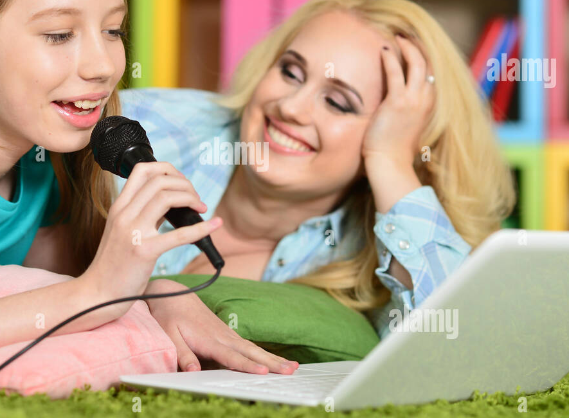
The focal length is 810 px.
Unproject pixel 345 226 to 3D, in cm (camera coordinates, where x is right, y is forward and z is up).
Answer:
(12, 159, -3)

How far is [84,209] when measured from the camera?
1.22 m

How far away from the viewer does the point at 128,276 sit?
32.6 inches

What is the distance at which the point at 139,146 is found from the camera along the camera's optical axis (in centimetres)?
92

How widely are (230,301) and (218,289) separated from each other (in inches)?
1.8

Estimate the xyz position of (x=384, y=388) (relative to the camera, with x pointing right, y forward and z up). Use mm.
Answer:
(85, 708, -154)

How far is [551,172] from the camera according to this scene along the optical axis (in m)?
2.27

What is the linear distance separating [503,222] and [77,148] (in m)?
1.61

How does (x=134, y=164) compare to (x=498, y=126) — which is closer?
(x=134, y=164)

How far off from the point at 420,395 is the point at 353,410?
0.08 meters

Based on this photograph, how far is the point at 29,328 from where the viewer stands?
81 centimetres

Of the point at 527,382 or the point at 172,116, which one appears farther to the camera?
the point at 172,116

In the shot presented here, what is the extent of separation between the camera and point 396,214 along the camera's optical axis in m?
1.40

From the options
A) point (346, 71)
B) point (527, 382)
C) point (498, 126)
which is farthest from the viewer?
point (498, 126)

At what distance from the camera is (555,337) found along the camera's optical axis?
0.81m

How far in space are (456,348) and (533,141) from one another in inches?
64.5

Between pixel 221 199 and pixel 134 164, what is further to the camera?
pixel 221 199

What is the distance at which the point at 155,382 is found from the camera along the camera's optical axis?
77 centimetres

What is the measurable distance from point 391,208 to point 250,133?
30 centimetres

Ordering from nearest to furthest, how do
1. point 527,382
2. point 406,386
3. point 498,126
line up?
1. point 406,386
2. point 527,382
3. point 498,126

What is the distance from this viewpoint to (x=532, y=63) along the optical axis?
89.3 inches

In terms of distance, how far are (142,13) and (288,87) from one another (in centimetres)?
94

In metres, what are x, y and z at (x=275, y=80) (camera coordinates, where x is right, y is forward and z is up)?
(-0.02, 1.49, 0.24)
